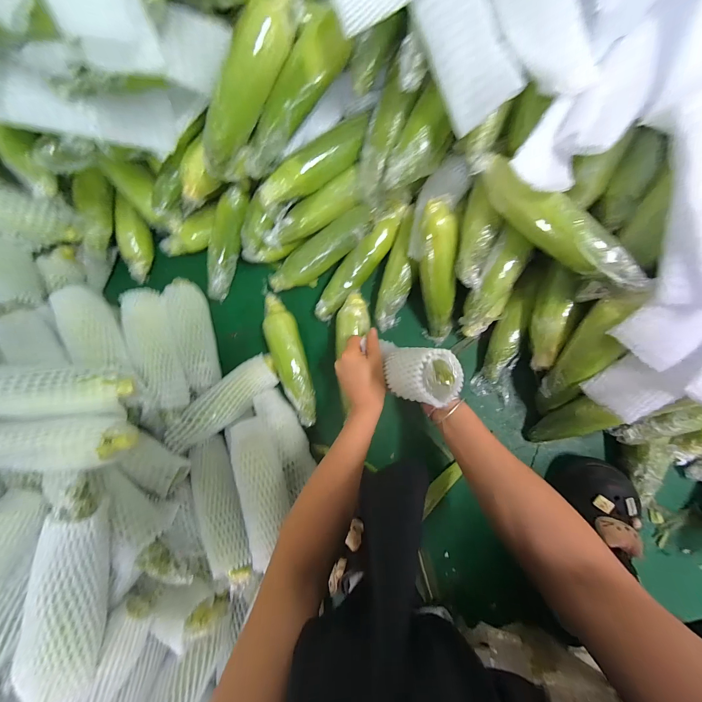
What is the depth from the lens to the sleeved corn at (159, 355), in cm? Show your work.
Edges: (132, 289), (169, 421)
Physical size parallel to the image plane ≈ 22.9 cm
Size in the image = √((169 - 132)² + (421 - 289)²) = 137 px
Focal length ≈ 300 px
Depth = focal length · physical size / size in the image = 300 · 22.9 / 137 = 50.1 cm
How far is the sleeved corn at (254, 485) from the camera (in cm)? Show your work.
Edges: (233, 424), (263, 572)
Physical size parallel to the image plane ≈ 23.1 cm
Size in the image = √((263 - 233)² + (572 - 424)²) = 151 px
Depth = focal length · physical size / size in the image = 300 · 23.1 / 151 = 45.9 cm
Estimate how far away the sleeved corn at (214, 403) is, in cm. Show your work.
Edges: (167, 447), (272, 366)
Physical size parallel to the image plane ≈ 22.7 cm
Size in the image = √((272 - 167)² + (447 - 366)²) = 133 px
Depth = focal length · physical size / size in the image = 300 · 22.7 / 133 = 51.2 cm
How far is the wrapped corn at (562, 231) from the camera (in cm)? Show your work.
Edges: (480, 159), (645, 291)
Physical size parallel to the image plane ≈ 25.2 cm
Size in the image = √((645 - 480)² + (291 - 159)²) = 211 px
Depth = focal length · physical size / size in the image = 300 · 25.2 / 211 = 35.8 cm
